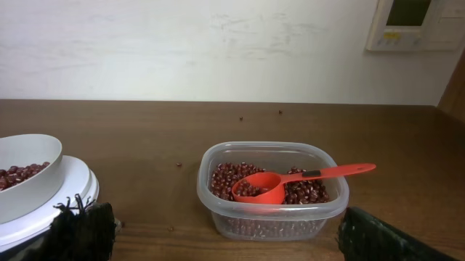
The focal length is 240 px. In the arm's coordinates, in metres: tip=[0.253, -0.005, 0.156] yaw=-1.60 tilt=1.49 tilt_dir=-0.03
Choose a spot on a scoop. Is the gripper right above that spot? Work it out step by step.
Scoop: at (270, 180)
Spot straight below the gripper: below the image
Offset right in the image ≈ 0.047 m
Offset up in the image ≈ 0.148 m
Image right, in the arm's axes = (cos(yaw), sin(yaw)) = (cos(-1.60), sin(-1.60)) = (-0.029, -1.000)
Image up, in the arm's axes = (-sin(yaw), cos(yaw)) = (1.000, -0.029)
Move = offset right * image right + offset up * image up = 0.047 * (-0.029, -1.000) + 0.148 * (1.000, -0.029) = (0.147, -0.051) m
Goal = tip + move = (0.253, -0.005) + (0.147, -0.051) = (0.400, -0.056) m
Distance to move = sqrt(0.147^2 + (-0.051)^2) = 0.156 m
Lined up (within 0.02 m)? 0.156 >= 0.02, so no
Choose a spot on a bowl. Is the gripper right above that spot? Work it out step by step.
Bowl: at (27, 148)
Spot straight below the gripper: below the image
Offset right in the image ≈ -0.263 m
Offset up in the image ≈ 0.183 m
Image right, in the arm's axes = (cos(yaw), sin(yaw)) = (cos(-1.60), sin(-1.60)) = (-0.029, -1.000)
Image up, in the arm's axes = (-sin(yaw), cos(yaw)) = (1.000, -0.029)
Move = offset right * image right + offset up * image up = -0.263 * (-0.029, -1.000) + 0.183 * (1.000, -0.029) = (0.191, 0.258) m
Goal = tip + move = (0.253, -0.005) + (0.191, 0.258) = (0.444, 0.253) m
Distance to move = sqrt(0.191^2 + 0.258^2) = 0.321 m
Lined up (within 0.02 m)? 0.321 >= 0.02, so no
